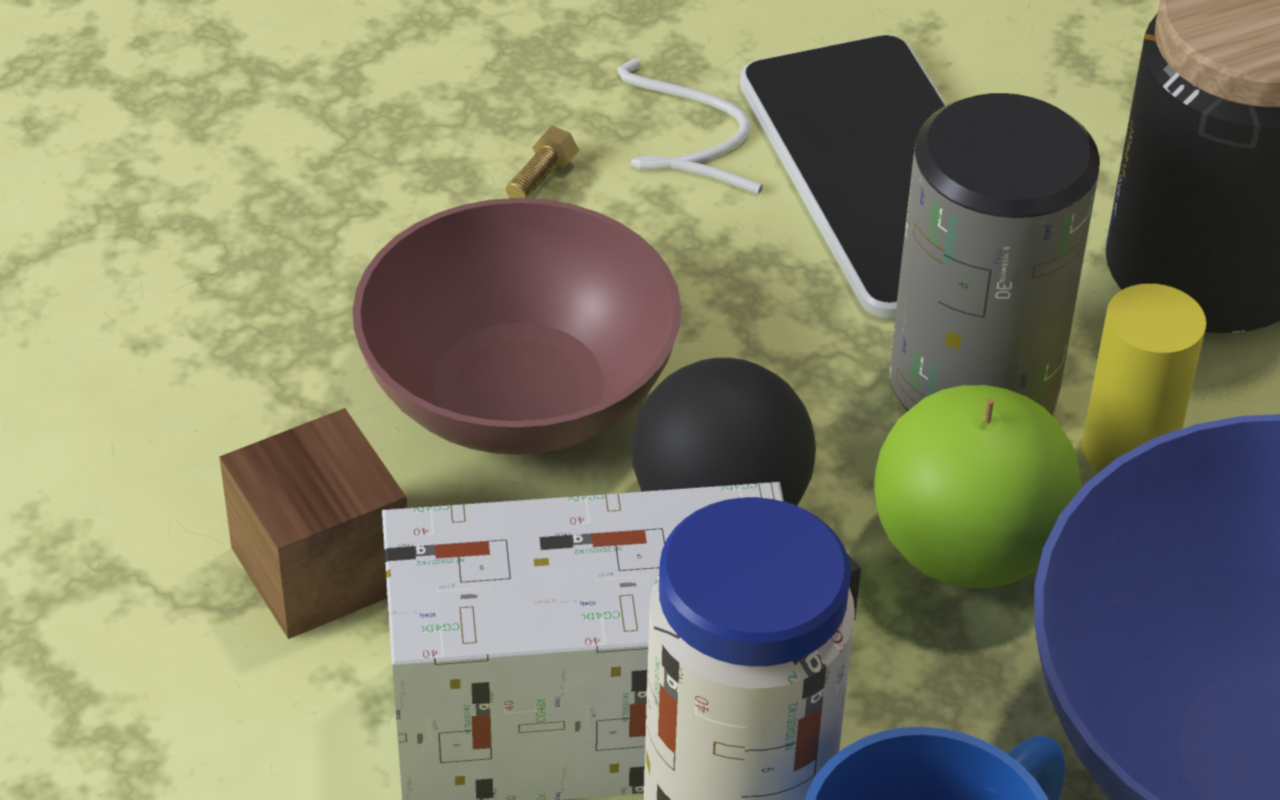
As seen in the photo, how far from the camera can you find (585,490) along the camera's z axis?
105.6 centimetres

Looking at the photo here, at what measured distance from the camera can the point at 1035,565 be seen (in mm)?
1001

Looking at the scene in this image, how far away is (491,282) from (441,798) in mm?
241

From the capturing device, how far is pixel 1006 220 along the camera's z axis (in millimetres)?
992

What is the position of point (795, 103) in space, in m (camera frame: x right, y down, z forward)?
(0.066, -0.125, 1.200)

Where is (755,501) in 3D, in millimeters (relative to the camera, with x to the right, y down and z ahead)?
(35, 30, 848)

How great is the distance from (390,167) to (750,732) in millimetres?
416

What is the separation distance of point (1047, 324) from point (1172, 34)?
0.383ft

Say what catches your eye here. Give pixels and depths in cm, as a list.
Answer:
- box (528, 641): 90.2 cm
- jar (746, 653): 81.6 cm

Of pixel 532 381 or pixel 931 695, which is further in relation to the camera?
pixel 532 381

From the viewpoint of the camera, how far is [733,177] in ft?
3.848

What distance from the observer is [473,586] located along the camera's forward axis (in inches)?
36.13

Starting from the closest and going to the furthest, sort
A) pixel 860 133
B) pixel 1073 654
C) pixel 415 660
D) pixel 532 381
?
pixel 415 660
pixel 1073 654
pixel 532 381
pixel 860 133

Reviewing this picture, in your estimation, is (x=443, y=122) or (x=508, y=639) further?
(x=443, y=122)

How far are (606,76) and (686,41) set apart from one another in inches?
1.68

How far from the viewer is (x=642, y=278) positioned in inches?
42.85

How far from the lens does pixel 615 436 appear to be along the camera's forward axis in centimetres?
107.6

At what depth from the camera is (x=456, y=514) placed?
93.9 cm
